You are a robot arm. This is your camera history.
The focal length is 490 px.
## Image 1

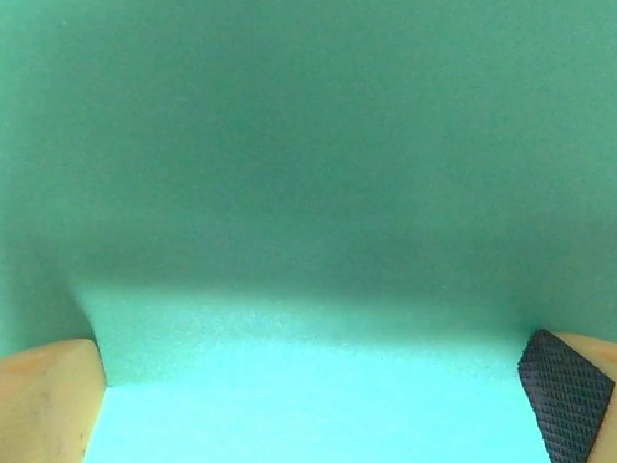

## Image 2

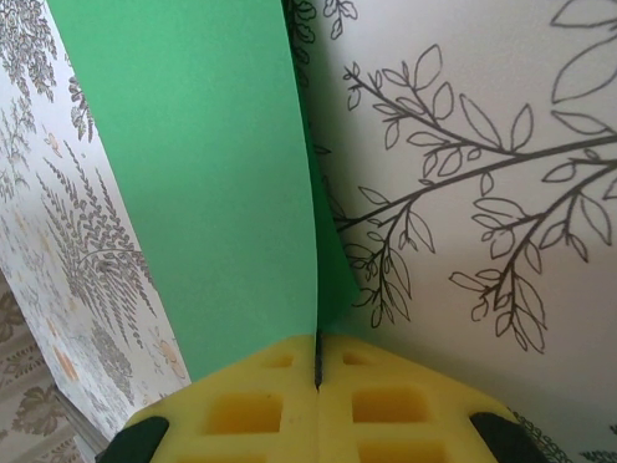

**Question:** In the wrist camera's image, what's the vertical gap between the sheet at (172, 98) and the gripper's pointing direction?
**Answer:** Measured in the wrist cam image, the sheet at (172, 98)'s vertical distance from the end effector's aim line is 42 millimeters up.

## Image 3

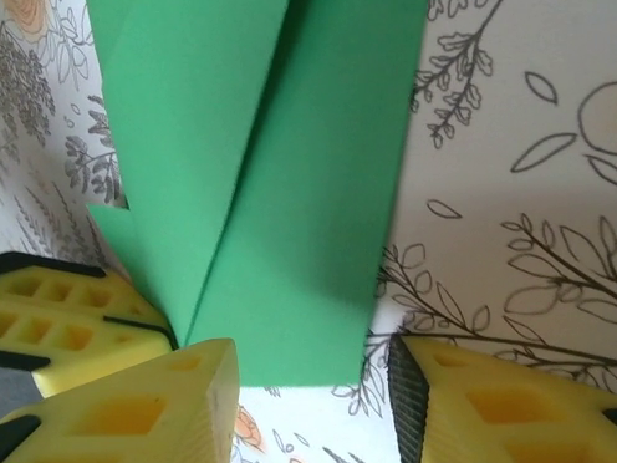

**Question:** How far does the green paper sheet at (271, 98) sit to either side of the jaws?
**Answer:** The lateral shift required before the jaws line up with the green paper sheet at (271, 98) is 9 millimeters to the left.

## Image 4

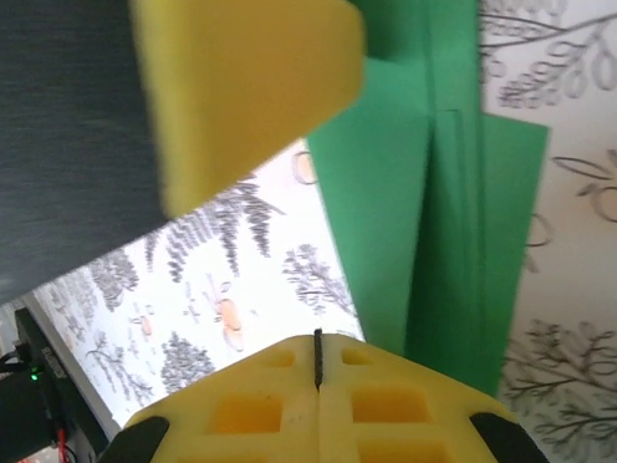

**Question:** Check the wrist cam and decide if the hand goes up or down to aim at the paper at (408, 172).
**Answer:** In image space, the end effector points at the paper at (408, 172) after moving up.

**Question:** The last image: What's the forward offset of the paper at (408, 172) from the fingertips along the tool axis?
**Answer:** Along the gripper's pointing direction, the paper at (408, 172) lies ahead of the fingertips by 12 millimeters.

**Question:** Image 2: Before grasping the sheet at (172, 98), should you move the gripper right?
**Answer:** no

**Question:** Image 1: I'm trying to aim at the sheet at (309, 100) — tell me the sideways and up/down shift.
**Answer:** To line the gripper up with the sheet at (309, 100), it should move 2 millimeters to the left and 50 millimeters up.

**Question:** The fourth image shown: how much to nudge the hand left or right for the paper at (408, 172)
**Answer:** The lateral shift required before the jaws line up with the paper at (408, 172) is 17 millimeters to the right.

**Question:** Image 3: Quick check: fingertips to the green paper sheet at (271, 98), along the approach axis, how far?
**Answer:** Along the gripper's pointing direction, the green paper sheet at (271, 98) lies ahead of the fingertips by 18 millimeters.

